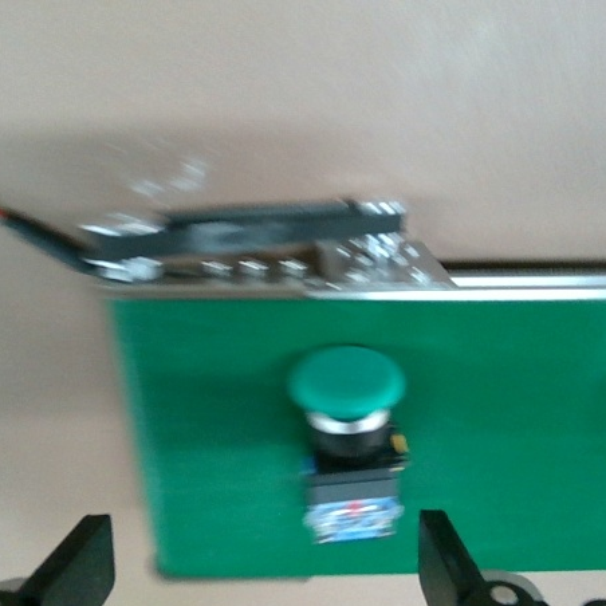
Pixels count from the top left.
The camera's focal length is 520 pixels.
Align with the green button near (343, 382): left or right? right
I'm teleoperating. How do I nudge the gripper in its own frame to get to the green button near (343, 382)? 1.0in to the right, 1.5in up and 1.4in forward
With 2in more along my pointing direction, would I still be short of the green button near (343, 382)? no
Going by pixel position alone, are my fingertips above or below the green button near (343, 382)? below
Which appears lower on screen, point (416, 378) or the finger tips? the finger tips
